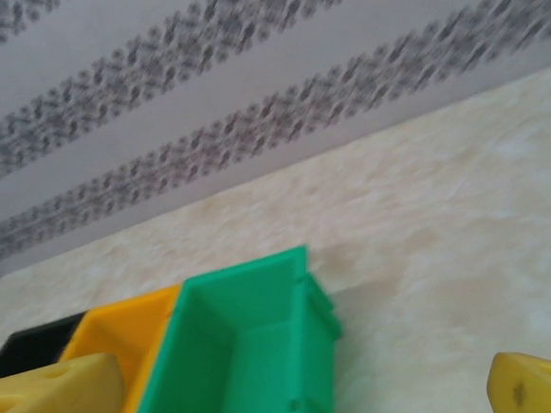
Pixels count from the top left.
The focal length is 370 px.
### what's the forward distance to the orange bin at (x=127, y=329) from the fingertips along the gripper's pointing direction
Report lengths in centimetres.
Approximately 22.2 cm.

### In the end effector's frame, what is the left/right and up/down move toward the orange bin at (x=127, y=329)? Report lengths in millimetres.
175 mm left; 176 mm down.

